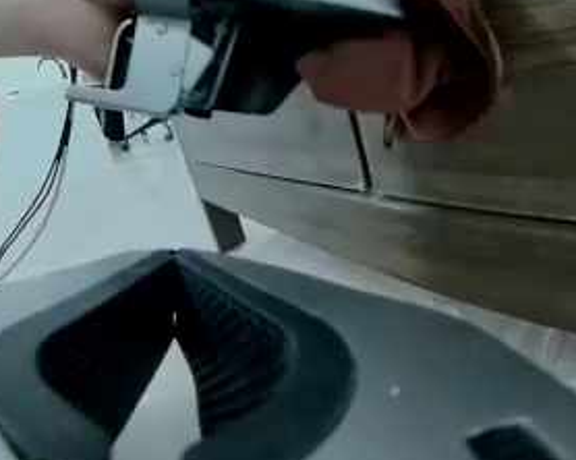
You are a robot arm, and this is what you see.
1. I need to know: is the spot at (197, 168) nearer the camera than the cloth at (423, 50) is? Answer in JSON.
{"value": false}
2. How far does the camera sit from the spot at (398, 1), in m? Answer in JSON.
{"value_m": 0.116}
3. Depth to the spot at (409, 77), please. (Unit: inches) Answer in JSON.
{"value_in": 5.4}
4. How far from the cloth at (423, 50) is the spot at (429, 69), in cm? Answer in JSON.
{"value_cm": 0.9}
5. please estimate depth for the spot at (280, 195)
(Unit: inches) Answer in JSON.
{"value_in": 15.2}
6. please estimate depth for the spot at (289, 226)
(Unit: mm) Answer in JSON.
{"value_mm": 408}
